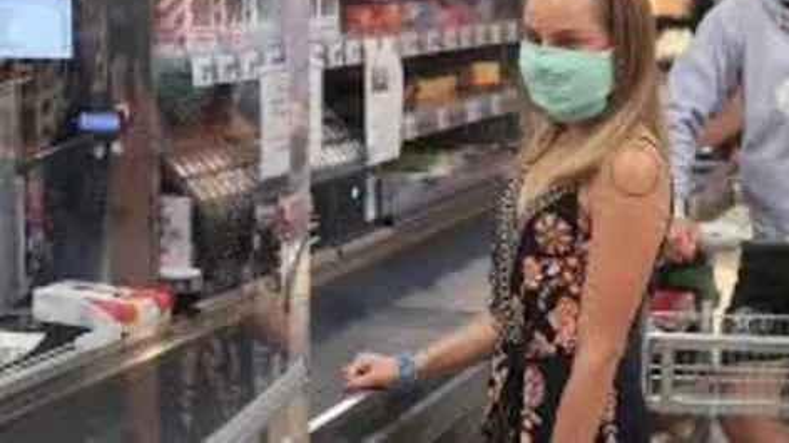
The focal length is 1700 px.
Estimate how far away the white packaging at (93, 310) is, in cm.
314.8
